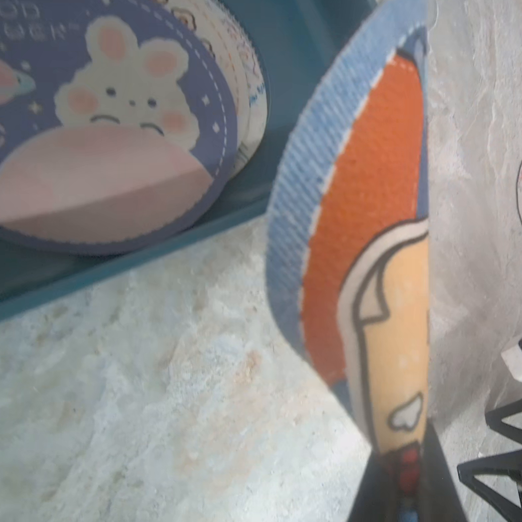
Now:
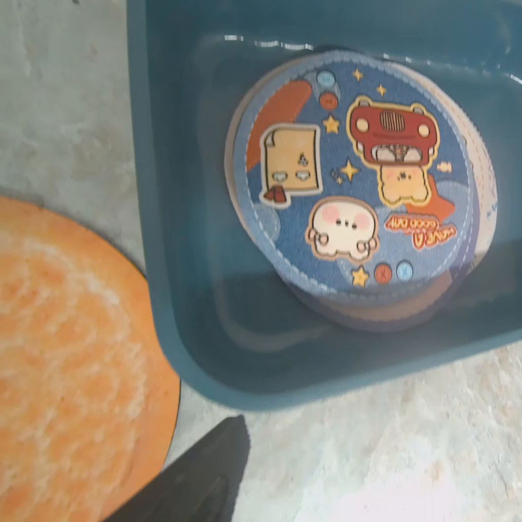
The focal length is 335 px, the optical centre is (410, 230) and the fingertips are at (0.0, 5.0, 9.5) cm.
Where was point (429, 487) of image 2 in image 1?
[249, 375]
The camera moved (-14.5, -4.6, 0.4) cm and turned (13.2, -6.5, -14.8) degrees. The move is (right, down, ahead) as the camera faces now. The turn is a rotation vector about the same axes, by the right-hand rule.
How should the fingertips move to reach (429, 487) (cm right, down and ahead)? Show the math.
Match in image 1: (249, 375)
Lens distortion: small
Without the rotation = (249, 375) rotated by (-13.2, 6.5, 14.8) degrees = (234, 419)
Shift in x = 234 − 429 = -195 px
Pixels from centre = 234 − 410 = -176 px
Depth = (focal length × move right − pixels from centre × move ahead) ÷ shift = (335 × (-14.5) − (-176) × 0.4) ÷ (-195) = (-4857.5 − (-70.4)) ÷ (-195) = -4787.1 ÷ (-195) = 24.5 cm
Right of the camera ≈ 1.4 cm
Down from the camera ≈ 17.6 cm
From the fingertips = (right, down, depth) − fingertips = (1.4, 17.6, 24.5) − (0.0, 5.0, 9.5) = (1.4, 12.6, 15.0) cm
Between the fingers? no
